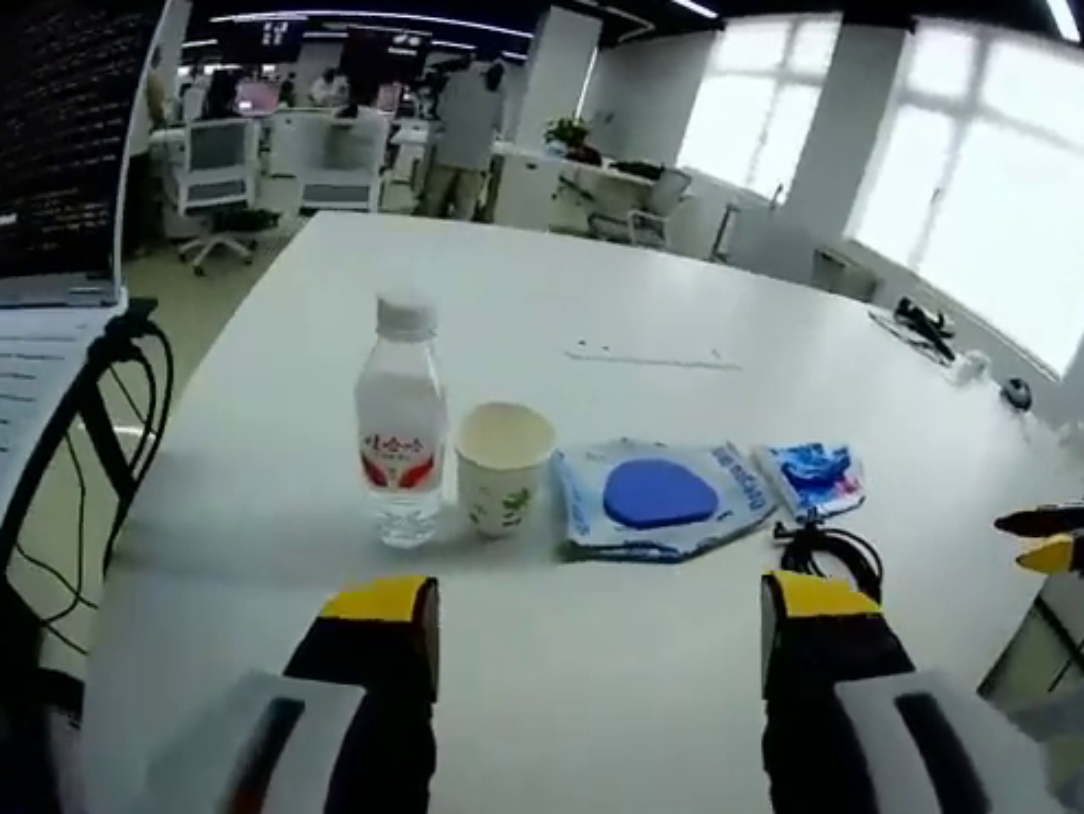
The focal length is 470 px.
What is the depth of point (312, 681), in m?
0.059
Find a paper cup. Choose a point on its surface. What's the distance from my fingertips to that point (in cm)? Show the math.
Where the fingertips would meet: pixel (591, 556), depth ≈ 12.4 cm
Paper cup: pixel (505, 466), depth ≈ 28.6 cm
Forward = object depth − fingertip depth = 28.6 − 12.4 = 16.2 cm
Right of the fingertips ≈ -5.7 cm
Down from the fingertips ≈ 0.5 cm
Straight-line distance = √(forward² + right² + down²) = √(16.2² + (-5.7)² + 0.5²) = 17.2 cm
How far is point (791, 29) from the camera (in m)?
3.013
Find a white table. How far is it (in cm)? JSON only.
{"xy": [608, 325], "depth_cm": 70.2}
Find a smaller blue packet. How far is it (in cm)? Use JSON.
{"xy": [813, 477], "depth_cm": 45.7}
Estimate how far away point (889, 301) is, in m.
2.444
